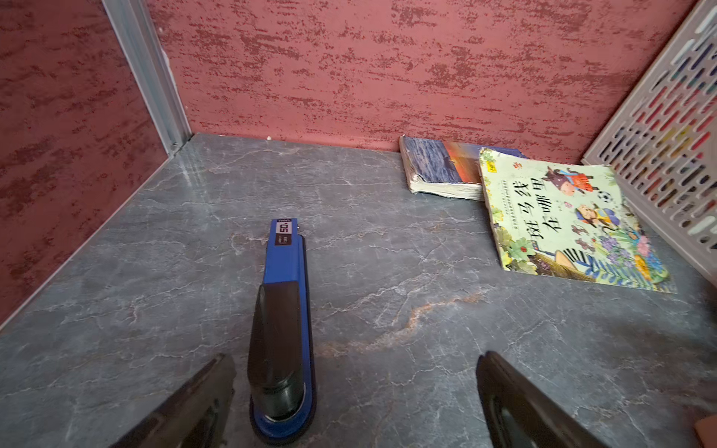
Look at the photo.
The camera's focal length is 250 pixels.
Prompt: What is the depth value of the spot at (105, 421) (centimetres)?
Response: 15 cm.

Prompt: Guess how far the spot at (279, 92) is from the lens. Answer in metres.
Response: 0.39 m.

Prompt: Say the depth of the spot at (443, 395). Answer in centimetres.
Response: 18 cm.

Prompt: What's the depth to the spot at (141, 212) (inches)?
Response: 11 in.

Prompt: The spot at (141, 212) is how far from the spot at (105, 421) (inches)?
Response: 7 in.

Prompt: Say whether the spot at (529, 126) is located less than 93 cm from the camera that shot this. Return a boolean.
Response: True

